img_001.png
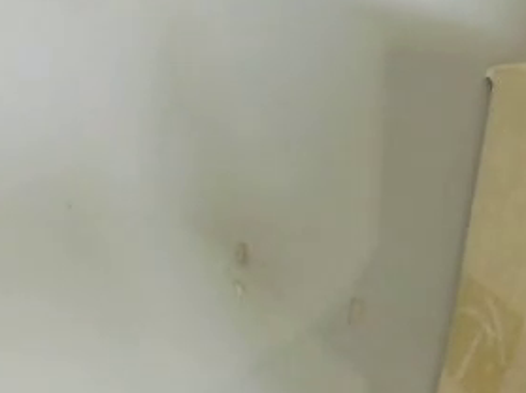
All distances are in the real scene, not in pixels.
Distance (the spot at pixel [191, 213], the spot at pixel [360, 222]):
7.3 cm
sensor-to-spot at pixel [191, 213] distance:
27.9 cm
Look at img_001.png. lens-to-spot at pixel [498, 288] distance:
26.5 cm
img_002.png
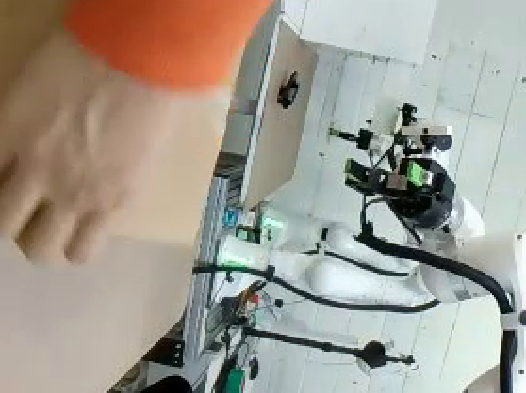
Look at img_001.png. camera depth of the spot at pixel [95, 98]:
26.6 cm
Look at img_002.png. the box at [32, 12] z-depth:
35.7 cm
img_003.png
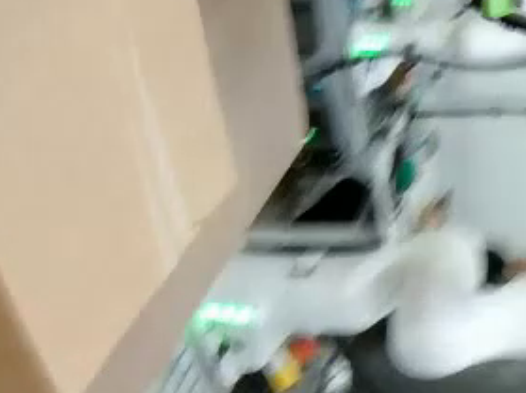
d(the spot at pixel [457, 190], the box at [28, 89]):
314.3 cm
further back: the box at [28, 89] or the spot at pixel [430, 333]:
The spot at pixel [430, 333]
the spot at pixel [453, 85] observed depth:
297.6 cm
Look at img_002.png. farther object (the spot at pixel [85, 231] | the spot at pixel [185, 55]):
The spot at pixel [85, 231]
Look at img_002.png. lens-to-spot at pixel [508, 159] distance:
294.5 cm
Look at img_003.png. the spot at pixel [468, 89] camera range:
296.1 cm
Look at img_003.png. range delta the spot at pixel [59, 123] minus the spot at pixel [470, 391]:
-299.3 cm
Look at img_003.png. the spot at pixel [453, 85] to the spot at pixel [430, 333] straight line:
238.1 cm
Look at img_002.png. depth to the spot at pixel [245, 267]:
196.2 cm
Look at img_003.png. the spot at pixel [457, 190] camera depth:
326.5 cm
